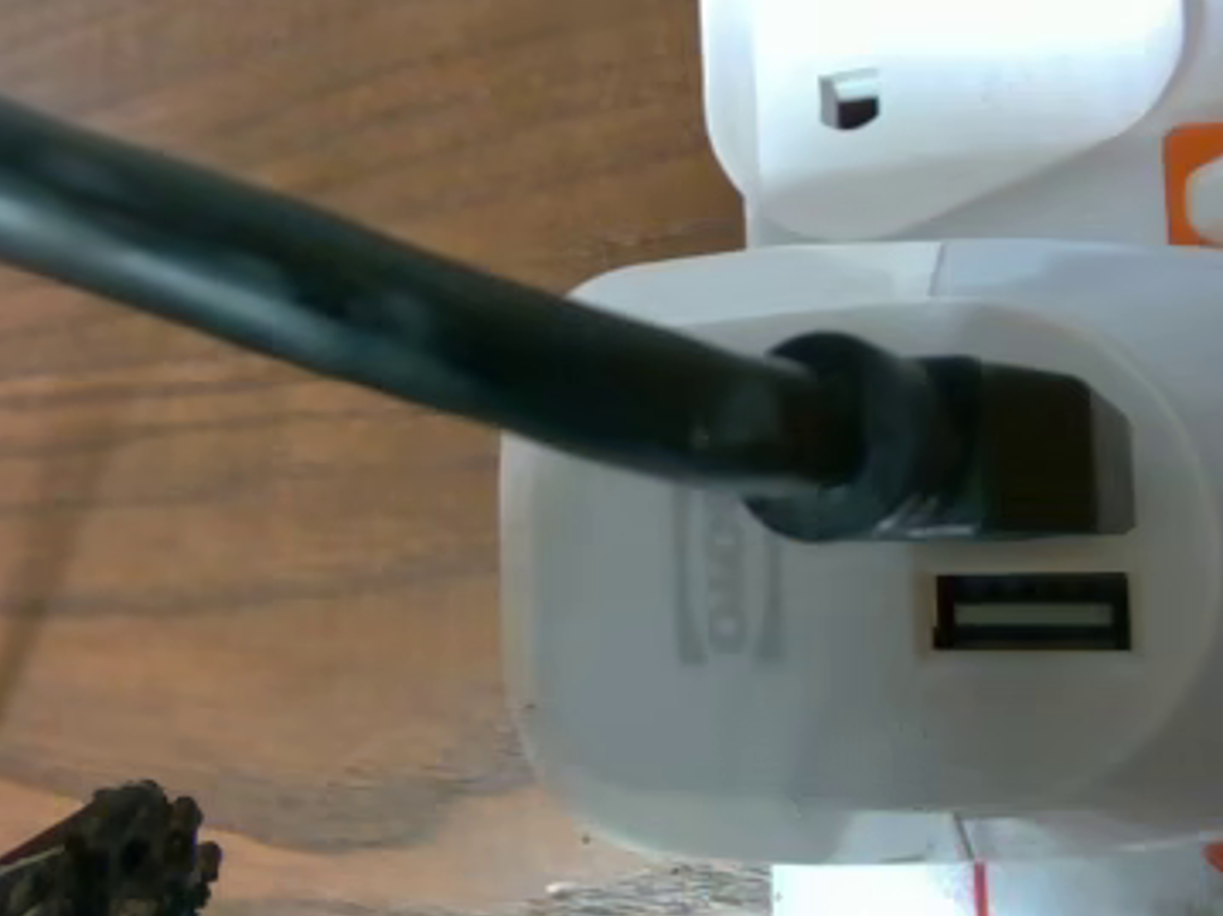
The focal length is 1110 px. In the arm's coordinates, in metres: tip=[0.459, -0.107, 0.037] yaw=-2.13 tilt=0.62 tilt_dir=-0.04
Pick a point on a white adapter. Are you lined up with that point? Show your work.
White adapter: pixel (802, 703)
Where the gripper would land if lowered vertically: (695, 850)
Error right in the picture: about 0.012 m
Error up in the picture: about 0.015 m
Picture right, in the arm's axes = (cos(yaw), sin(yaw)) = (cos(-2.13), sin(-2.13)) = (-0.531, -0.848)
Picture up, in the arm's axes = (-sin(yaw), cos(yaw)) = (0.848, -0.531)
Move = error right * picture right + error up * picture up = 0.012 * (-0.531, -0.848) + 0.015 * (0.848, -0.531) = (0.006, -0.018) m
Goal = tip + move = (0.459, -0.107) + (0.006, -0.018) = (0.465, -0.125) m
Length of the move = sqrt(0.006^2 + (-0.018)^2) = 0.019 m
Lined up (within 0.02 m)? 0.019 < 0.02, so yes
